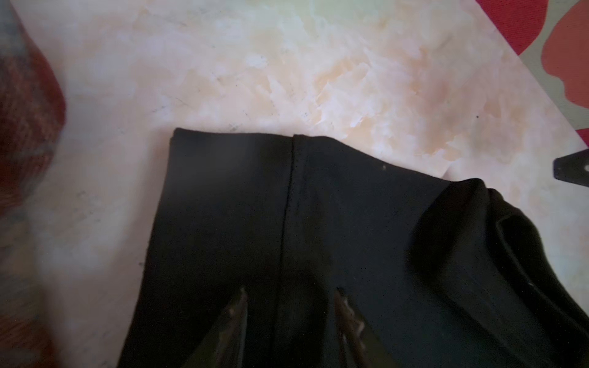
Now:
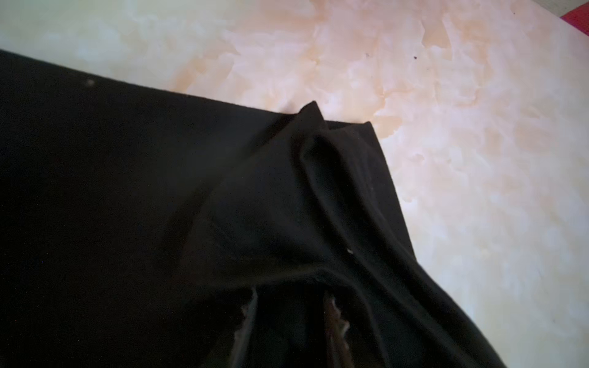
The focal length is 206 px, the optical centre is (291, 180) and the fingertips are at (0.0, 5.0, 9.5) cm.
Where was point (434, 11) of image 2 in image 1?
[494, 89]
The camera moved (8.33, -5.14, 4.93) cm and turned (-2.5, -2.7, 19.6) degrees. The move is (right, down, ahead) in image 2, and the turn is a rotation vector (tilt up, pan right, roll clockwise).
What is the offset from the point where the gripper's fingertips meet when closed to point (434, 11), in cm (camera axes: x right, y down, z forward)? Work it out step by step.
In image 1: (494, 89)
Lens distortion: small, but non-square pixels can throw off triangulation
Depth by eye ≈ 19.5 cm
Right of the camera ≈ 13.6 cm
Down from the camera ≈ -15.0 cm
Offset = (right, down, depth) - fingertips = (13.6, -15.0, 19.5) - (0.0, 5.0, 9.5) = (13.6, -20.0, 10.0) cm
Between the fingers? no
